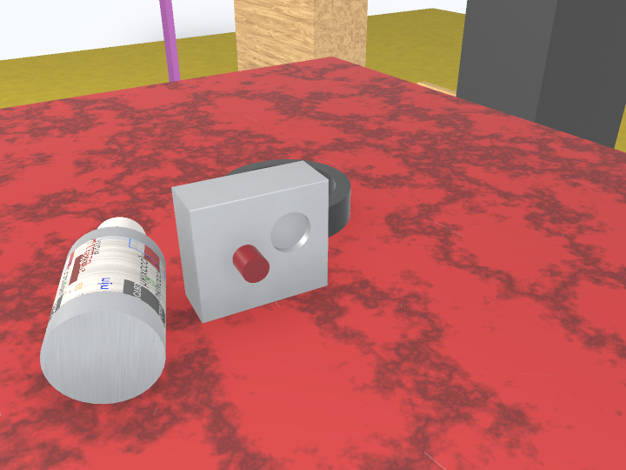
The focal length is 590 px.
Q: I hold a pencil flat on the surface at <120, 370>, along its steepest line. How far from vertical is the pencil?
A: roughly 0°
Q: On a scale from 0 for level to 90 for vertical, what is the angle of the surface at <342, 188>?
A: roughly 0°
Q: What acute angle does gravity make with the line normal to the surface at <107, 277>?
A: roughly 7°
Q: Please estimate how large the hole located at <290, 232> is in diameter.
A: roughly 25 mm
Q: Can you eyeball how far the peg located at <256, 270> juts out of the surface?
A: roughly 15 mm
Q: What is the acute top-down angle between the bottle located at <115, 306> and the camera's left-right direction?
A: roughly 78°
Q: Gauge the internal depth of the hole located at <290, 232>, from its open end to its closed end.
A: roughly 5 mm
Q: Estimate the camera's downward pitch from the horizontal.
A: roughly 29°
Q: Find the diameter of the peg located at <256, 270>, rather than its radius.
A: roughly 16 mm
